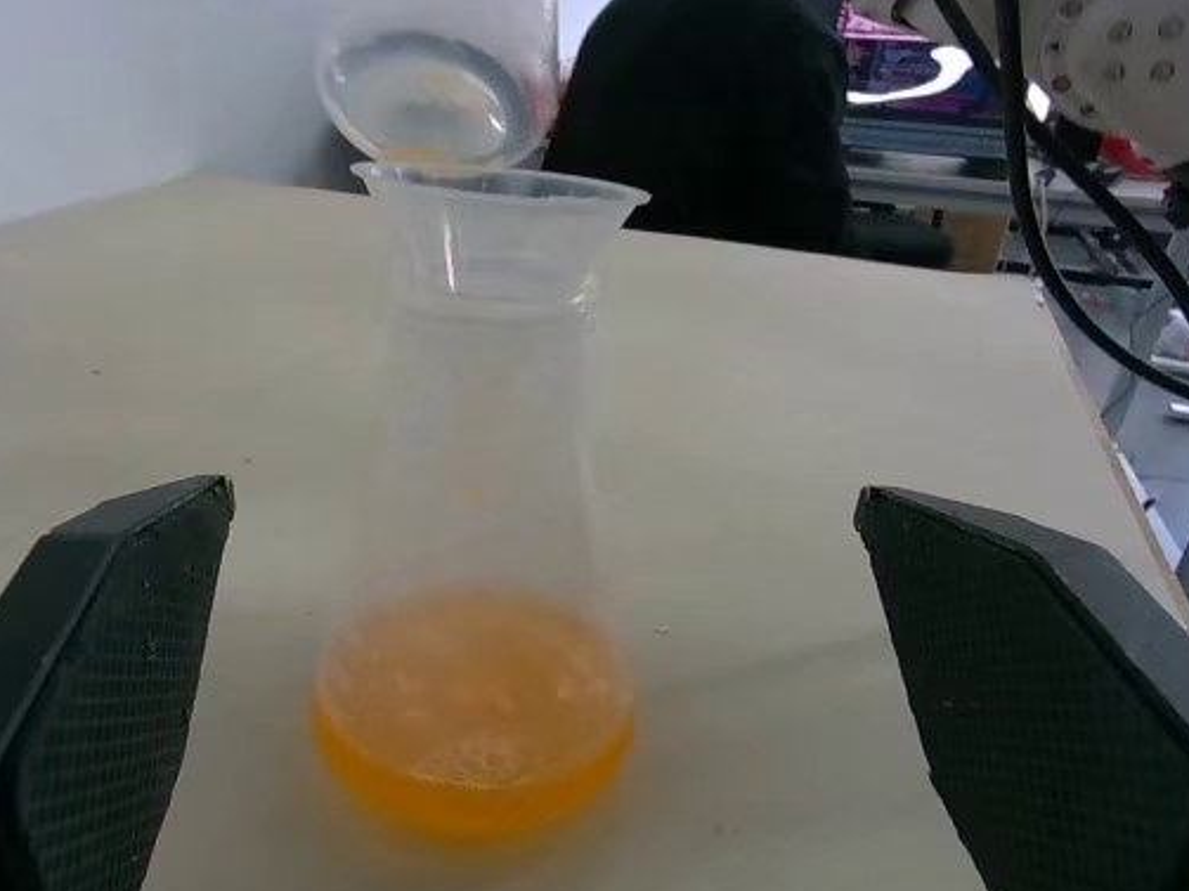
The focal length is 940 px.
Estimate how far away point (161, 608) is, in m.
0.08
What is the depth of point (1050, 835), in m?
0.07
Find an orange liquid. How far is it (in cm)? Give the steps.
Location: (507, 745)
Edges: (315, 714), (629, 714)
Size in the image = 629 − 315 = 314 px
Actual size ≈ 8.7 cm
Depth = focal length × actual size / size in the image = 940 × 8.7 / 314 = 26.0 cm
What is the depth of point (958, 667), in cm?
8.2
